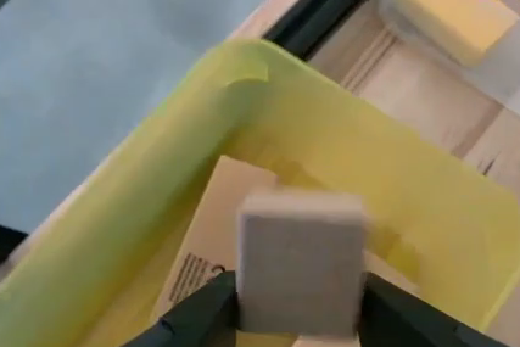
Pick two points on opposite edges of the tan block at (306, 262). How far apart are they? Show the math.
True size ≈ 2.9 cm
Opposite edges: (237, 258), (364, 267)
Size in pixels = √((364 − 237)² + (267 − 258)²) = 127 px
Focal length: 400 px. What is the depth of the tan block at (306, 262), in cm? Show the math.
Distance = focal length × true size / size in pixels = 400 × 2.9 / 127 = 9.1 cm
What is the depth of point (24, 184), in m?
1.161
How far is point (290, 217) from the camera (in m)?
0.087
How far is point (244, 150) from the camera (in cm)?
19.7
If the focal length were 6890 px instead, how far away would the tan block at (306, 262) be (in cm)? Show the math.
Distance = focal length × true size / size in pixels = 6890 × 2.9 / 127 = 157.3 cm
